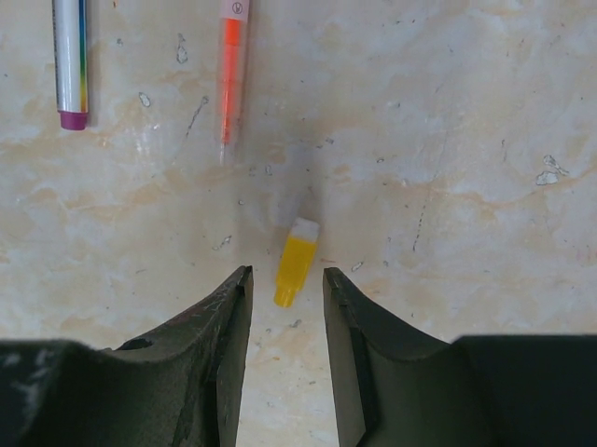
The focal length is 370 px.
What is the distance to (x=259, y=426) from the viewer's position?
206 mm

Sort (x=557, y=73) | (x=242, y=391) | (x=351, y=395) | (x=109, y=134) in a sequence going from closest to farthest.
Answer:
(x=351, y=395) → (x=557, y=73) → (x=109, y=134) → (x=242, y=391)

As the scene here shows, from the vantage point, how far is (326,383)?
0.192m

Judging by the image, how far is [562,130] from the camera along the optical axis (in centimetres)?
14.1

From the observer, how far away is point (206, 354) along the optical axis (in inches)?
2.74

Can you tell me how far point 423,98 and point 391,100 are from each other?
0.041 feet

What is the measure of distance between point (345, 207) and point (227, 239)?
56 millimetres

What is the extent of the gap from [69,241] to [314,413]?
0.155 metres

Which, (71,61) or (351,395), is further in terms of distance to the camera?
(71,61)

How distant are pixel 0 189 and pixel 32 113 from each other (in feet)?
0.138

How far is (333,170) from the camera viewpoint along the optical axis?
0.502 ft

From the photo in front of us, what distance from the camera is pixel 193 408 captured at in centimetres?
6.2

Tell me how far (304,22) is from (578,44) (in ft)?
0.326

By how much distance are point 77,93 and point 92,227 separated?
6.1 cm

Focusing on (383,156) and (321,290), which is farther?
(321,290)

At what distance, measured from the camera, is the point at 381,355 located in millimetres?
64

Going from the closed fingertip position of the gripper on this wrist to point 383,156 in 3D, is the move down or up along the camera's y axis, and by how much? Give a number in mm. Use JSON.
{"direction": "up", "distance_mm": 49}

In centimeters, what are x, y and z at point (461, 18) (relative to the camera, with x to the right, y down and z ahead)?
(5.9, -7.5, 13.1)

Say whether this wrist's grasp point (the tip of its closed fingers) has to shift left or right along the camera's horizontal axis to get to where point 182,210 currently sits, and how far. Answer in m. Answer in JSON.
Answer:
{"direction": "left", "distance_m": 0.049}

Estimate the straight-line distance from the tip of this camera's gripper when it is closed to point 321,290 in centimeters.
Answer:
3.0

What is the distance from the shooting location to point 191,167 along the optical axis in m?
0.157

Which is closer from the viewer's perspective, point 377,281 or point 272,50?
point 272,50

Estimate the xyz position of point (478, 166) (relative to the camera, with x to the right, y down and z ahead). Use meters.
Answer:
(0.073, -0.025, 0.148)

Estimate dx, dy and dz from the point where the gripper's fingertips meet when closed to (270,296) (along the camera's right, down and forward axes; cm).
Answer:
(-1.0, 1.4, 2.7)

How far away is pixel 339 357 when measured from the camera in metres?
0.104

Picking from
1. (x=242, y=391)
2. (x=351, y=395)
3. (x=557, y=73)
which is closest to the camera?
(x=351, y=395)

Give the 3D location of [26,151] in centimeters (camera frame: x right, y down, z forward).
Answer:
(-12.1, -3.3, 16.0)
